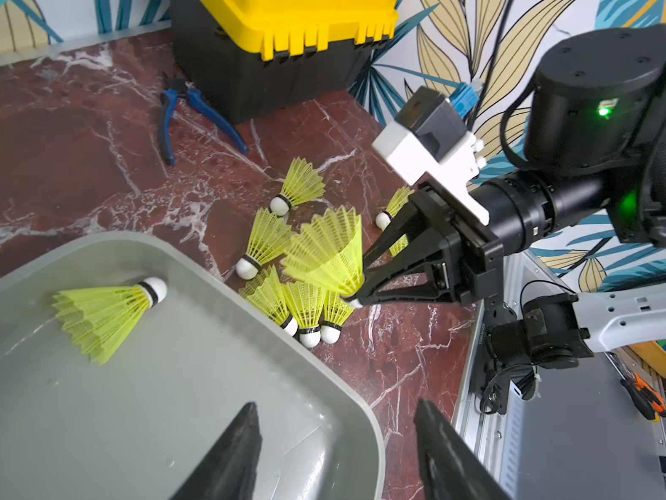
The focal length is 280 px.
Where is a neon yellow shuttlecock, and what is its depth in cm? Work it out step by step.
Position in the image: (268, 241)
Edge pixels: (252, 278), (277, 216)
Apparent size = √((277 - 252)² + (278 - 216)²) = 67 px
Real size ≈ 7.6 cm
Distance from the camera = focal length · real size / apparent size = 280 · 7.6 / 67 = 31.8 cm
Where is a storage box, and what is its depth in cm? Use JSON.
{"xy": [263, 55], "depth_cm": 33.5}
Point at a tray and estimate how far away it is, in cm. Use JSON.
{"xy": [55, 429], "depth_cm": 23.0}
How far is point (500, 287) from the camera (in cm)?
20.6
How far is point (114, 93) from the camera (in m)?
0.373
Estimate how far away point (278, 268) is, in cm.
38.1
